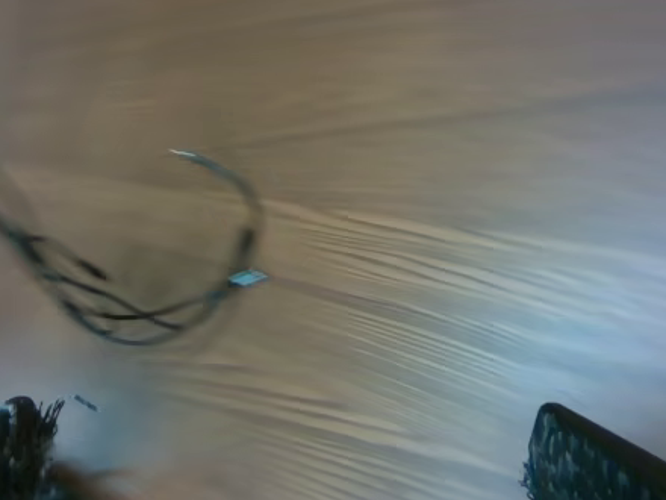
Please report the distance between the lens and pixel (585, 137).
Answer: Around 37.3 cm.
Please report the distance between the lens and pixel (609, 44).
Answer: Around 38.0 cm.
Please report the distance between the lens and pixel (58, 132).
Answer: Around 74.5 cm.
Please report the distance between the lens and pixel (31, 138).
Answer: Around 78.6 cm.
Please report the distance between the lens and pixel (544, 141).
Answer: Around 38.7 cm.
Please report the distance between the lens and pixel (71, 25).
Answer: Around 80.5 cm.
